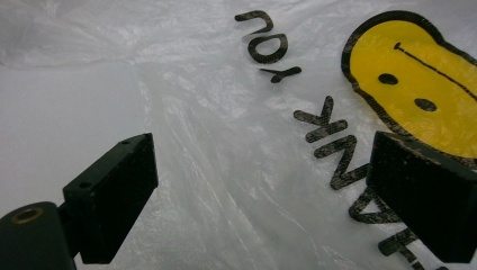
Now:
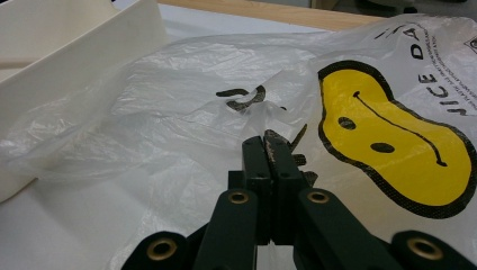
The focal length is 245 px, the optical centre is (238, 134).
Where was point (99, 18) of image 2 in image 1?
out of view
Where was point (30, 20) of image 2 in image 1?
out of view
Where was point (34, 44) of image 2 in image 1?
out of view
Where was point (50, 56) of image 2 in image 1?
out of view
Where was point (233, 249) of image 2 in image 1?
on the gripper
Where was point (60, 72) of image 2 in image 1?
out of view
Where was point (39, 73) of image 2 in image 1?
out of view
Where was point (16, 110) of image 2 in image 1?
out of view
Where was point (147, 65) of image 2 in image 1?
out of view
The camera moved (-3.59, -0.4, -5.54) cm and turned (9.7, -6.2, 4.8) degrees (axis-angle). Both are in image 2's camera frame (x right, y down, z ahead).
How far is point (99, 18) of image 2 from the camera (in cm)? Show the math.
Same point in image 1: out of view, so can't triangulate
Depth ≈ 37.4 cm
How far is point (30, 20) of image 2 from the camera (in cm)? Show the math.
Same point in image 1: out of view, so can't triangulate
Depth ≈ 32.8 cm
